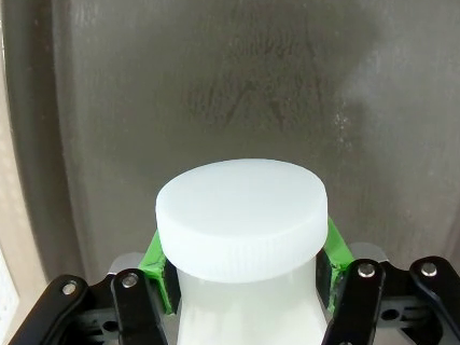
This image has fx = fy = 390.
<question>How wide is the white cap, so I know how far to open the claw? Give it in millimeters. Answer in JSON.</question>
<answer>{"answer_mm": 54}</answer>
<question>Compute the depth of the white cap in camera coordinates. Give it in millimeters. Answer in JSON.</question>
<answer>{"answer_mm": 115}</answer>
